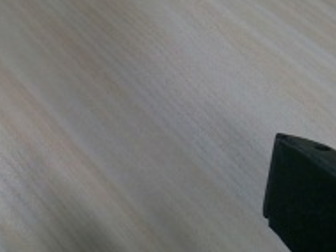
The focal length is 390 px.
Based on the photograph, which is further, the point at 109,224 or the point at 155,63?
the point at 155,63

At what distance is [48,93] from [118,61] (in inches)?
1.20

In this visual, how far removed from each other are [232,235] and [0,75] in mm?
103

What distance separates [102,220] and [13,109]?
0.175 ft

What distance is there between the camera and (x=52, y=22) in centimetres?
15.3

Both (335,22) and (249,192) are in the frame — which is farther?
(335,22)

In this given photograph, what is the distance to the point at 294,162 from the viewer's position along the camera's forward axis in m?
0.094

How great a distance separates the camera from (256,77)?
0.532ft

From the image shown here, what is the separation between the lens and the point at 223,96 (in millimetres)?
157

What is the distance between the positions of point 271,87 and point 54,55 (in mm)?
86

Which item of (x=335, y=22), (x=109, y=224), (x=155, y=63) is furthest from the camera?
(x=335, y=22)

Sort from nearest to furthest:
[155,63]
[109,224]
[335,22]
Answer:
[109,224] → [155,63] → [335,22]

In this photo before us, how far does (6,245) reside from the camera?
12.3cm

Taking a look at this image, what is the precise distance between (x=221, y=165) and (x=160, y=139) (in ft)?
0.077

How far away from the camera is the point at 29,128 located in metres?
0.137

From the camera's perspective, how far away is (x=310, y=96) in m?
0.164

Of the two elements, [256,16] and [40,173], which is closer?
[40,173]

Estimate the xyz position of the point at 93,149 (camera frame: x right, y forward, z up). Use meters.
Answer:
(-0.027, 0.140, -0.009)

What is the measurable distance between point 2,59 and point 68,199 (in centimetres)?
6.2

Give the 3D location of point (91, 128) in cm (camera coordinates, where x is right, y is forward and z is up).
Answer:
(-2.9, 14.2, -0.1)

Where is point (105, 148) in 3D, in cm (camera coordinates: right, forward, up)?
(-2.3, 14.1, -0.8)

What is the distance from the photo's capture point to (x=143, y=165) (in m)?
0.141

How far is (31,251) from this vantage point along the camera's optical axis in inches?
4.90
